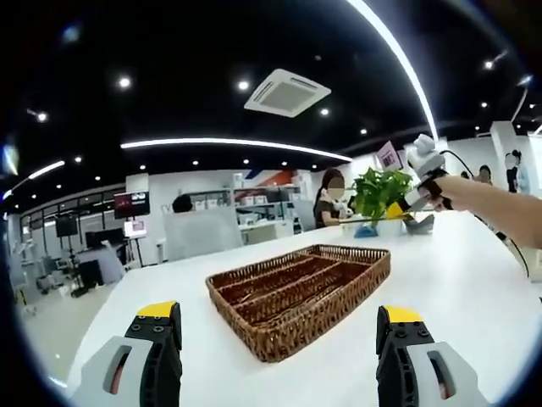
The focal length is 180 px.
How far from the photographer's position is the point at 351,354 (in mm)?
149

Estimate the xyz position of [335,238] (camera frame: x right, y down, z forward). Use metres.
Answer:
(0.288, 0.098, 0.890)

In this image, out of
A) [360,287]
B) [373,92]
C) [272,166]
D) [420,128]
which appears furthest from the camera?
[272,166]

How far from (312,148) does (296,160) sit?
0.97 meters

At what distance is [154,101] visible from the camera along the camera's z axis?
64.77 inches

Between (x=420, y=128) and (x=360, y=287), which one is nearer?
(x=360, y=287)

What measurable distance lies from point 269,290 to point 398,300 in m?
0.25

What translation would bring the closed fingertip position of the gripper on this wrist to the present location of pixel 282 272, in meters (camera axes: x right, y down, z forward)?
(0.008, 0.063, 0.249)

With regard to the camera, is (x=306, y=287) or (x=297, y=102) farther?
(x=297, y=102)

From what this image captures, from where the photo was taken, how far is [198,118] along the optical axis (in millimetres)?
2462

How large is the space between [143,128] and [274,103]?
2.33 m

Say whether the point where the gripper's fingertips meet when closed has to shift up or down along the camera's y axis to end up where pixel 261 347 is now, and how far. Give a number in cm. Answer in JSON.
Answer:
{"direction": "down", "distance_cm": 9.0}

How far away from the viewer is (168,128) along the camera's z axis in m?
2.45

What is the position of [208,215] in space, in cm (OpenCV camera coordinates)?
(-42.5, -2.4, 100.9)

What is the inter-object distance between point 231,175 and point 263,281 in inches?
200.91

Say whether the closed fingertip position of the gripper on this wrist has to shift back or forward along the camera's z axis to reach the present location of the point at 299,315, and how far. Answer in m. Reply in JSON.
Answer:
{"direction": "forward", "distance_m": 0.054}

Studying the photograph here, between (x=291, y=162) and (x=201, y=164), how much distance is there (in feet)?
8.98

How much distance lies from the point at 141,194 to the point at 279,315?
276.3cm

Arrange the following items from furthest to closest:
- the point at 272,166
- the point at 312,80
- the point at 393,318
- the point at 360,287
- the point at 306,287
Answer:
the point at 272,166
the point at 312,80
the point at 306,287
the point at 360,287
the point at 393,318

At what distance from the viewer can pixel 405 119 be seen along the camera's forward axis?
2729 mm

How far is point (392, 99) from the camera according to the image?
2151 mm

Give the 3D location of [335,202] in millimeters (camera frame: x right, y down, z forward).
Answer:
(540, -169, 1667)

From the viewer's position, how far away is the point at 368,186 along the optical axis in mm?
698

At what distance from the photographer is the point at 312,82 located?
1809mm

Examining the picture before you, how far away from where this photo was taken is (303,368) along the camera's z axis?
0.14 metres

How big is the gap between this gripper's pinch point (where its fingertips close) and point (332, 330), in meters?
0.15

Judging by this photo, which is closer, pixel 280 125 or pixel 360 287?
pixel 360 287
